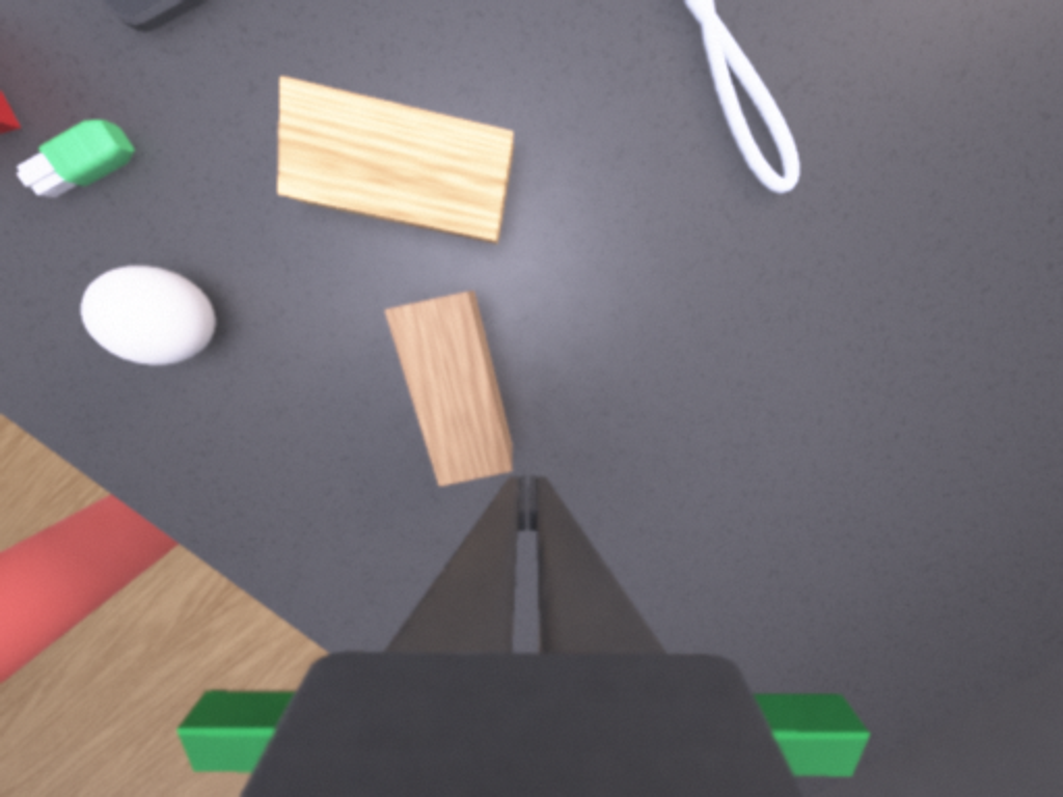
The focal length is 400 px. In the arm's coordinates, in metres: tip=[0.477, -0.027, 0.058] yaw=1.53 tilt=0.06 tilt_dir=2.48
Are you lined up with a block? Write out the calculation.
Block: pixel (453, 387)
Spot straight below the gripper: (522, 394)
Gap right in the image ≈ -0.033 m
Gap up in the image ≈ 0.013 m
Image right, in the arm's axes = (cos(yaw), sin(yaw)) = (cos(1.53), sin(1.53)) = (0.041, 0.999)
Image up, in the arm's axes = (-sin(yaw), cos(yaw)) = (-0.999, 0.041)
Move = gap right × image right + gap up × image up = -0.033 × (0.041, 0.999) + 0.013 × (-0.999, 0.041) = (-0.014, -0.032) m
Target = tip + move = (0.477, -0.027) + (-0.014, -0.032) = (0.463, -0.059) m
Distance to move = √((-0.014)² + (-0.032)²) = 0.035 m
Lined up (within 0.02 m)? 0.035 ≥ 0.02, so no
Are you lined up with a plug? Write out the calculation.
Plug: pixel (77, 158)
Spot straight below the gripper: (522, 394)
Gap right in the image ≈ -0.189 m
Gap up in the image ≈ 0.107 m
Image right, in the arm's axes = (cos(yaw), sin(yaw)) = (cos(1.53), sin(1.53)) = (0.041, 0.999)
Image up, in the arm's axes = (-sin(yaw), cos(yaw)) = (-0.999, 0.041)
Move = gap right × image right + gap up × image up = -0.189 × (0.041, 0.999) + 0.107 × (-0.999, 0.041) = (-0.115, -0.184) m
Target = tip + move = (0.477, -0.027) + (-0.115, -0.184) = (0.362, -0.211) m
Distance to move = √((-0.115)² + (-0.184)²) = 0.217 m
Lined up (within 0.02 m)? 0.217 ≥ 0.02, so no
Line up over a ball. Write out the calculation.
Ball: pixel (148, 314)
Spot straight below the gripper: (522, 394)
Gap right in the image ≈ -0.153 m
Gap up in the image ≈ 0.045 m
Image right, in the arm's axes = (cos(yaw), sin(yaw)) = (cos(1.53), sin(1.53)) = (0.041, 0.999)
Image up, in the arm's axes = (-sin(yaw), cos(yaw)) = (-0.999, 0.041)
Move = gap right × image right + gap up × image up = -0.153 × (0.041, 0.999) + 0.045 × (-0.999, 0.041) = (-0.051, -0.151) m
Target = tip + move = (0.477, -0.027) + (-0.051, -0.151) = (0.426, -0.178) m
Distance to move = √((-0.051)² + (-0.151)²) = 0.159 m
Lined up before the move (within 0.02 m)? 0.159 ≥ 0.02, so no
